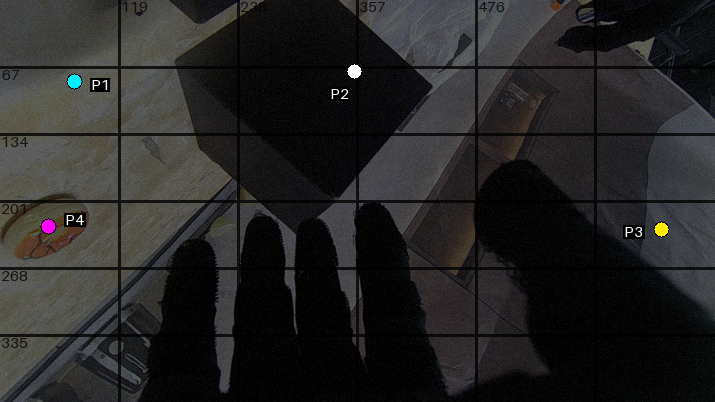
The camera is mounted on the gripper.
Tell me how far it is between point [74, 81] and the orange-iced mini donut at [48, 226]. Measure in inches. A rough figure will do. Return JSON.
{"answer_in": 4}
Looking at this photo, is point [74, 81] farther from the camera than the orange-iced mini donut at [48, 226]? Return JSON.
{"answer": false}
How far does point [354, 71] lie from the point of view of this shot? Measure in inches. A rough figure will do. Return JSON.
{"answer_in": 9}
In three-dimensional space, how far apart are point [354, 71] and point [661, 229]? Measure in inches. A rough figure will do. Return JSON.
{"answer_in": 36}
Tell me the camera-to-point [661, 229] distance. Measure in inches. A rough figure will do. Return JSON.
{"answer_in": 29}
